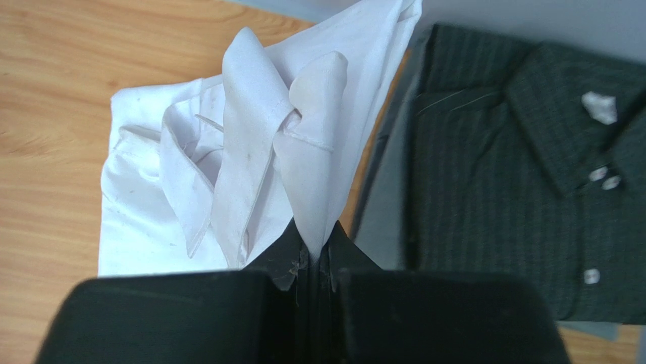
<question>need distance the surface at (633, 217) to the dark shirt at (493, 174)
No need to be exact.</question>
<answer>around 13 cm</answer>
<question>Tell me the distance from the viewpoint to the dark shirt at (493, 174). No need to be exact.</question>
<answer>around 26 cm</answer>
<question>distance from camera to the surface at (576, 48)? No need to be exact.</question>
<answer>around 27 cm</answer>
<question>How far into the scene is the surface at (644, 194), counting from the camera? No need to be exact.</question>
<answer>around 27 cm</answer>
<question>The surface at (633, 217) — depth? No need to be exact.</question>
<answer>around 27 cm</answer>
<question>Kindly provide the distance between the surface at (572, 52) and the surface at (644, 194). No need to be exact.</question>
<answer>around 13 cm</answer>
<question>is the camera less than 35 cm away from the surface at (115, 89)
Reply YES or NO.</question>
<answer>YES</answer>
